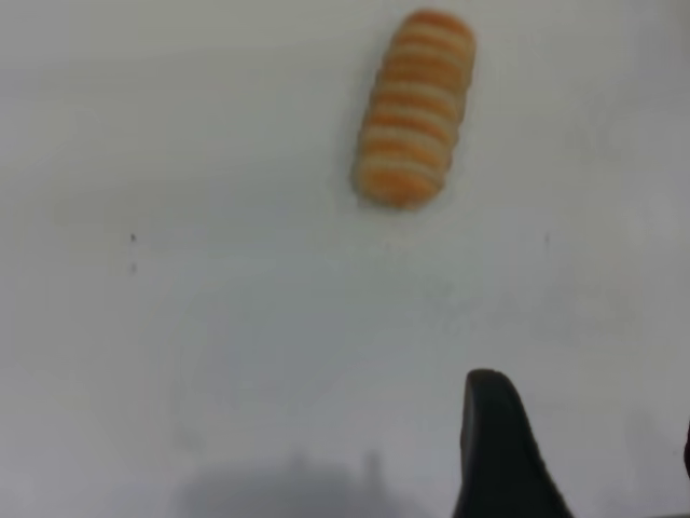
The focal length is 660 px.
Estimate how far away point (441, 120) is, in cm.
42.9
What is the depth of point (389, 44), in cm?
46.1
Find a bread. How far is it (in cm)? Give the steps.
Location: (414, 109)
Edge pixels: (370, 96), (460, 122)
Size in the image = sqrt((460 - 370)**2 + (122 - 96)**2) = 94 px
Actual size ~ 6.3 cm
Depth = focal length * actual size / size in the image = 660 * 6.3 / 94 = 44.2 cm
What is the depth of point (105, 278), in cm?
42.0
